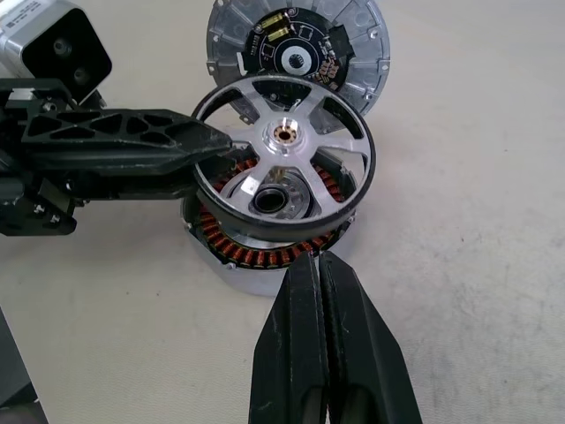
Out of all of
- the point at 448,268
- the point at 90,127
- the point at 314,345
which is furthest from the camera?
the point at 448,268

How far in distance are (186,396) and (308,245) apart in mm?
81

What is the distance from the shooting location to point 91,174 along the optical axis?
144mm

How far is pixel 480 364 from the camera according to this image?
0.14m

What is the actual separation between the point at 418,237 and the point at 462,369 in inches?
2.47

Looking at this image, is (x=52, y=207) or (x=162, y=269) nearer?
(x=52, y=207)

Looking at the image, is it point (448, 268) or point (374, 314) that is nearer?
point (374, 314)

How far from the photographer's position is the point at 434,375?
5.60 inches

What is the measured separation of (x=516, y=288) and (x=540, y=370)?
36 millimetres

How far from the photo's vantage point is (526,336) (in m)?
0.15

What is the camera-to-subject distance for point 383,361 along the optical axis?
0.06m

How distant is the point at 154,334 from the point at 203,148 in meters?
0.09

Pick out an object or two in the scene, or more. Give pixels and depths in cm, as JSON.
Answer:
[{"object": "spoked rotor", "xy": [284, 168], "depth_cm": 14.7}]

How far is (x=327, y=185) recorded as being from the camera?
0.16m

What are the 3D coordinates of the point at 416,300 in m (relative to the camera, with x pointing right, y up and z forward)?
(0.063, -0.041, 0.160)

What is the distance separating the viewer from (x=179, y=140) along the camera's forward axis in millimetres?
135

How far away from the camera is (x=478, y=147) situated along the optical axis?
8.32 inches

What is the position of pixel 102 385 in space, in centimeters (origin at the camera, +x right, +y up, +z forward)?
(-7.6, -7.6, 15.0)
